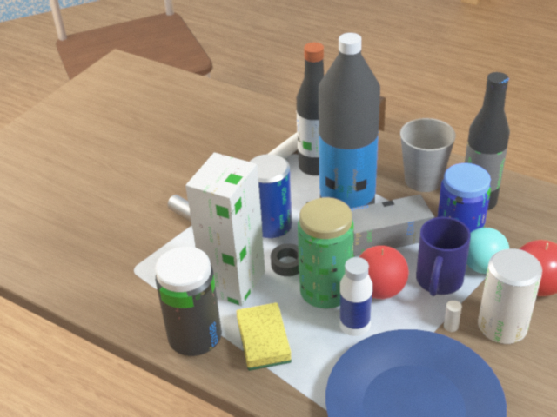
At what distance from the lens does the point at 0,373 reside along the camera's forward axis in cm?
225.0

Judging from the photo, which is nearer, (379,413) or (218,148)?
(379,413)

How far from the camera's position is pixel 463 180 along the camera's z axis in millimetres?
1167

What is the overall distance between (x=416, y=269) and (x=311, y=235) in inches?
8.15

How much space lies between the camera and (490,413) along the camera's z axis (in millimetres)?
985

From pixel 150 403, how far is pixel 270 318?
1164 mm

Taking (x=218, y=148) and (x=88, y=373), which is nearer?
(x=218, y=148)

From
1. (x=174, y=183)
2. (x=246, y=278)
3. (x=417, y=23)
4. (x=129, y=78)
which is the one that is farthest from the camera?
(x=417, y=23)

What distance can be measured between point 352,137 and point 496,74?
0.748 feet

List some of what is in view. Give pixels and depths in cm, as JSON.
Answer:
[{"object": "box", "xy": [228, 224], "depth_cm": 104.9}, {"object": "cylinder", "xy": [452, 315], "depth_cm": 107.9}]

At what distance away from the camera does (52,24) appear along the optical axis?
12.342 feet

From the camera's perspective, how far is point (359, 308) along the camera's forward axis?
1.065 meters

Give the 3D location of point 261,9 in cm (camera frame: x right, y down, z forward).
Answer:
(-8.0, -93.5, 378.1)

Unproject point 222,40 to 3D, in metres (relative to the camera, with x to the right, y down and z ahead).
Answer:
(-0.250, -0.751, 3.584)

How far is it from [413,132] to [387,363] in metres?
0.429

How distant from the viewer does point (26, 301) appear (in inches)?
46.59

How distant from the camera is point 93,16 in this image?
3802 millimetres

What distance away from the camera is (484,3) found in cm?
373.7
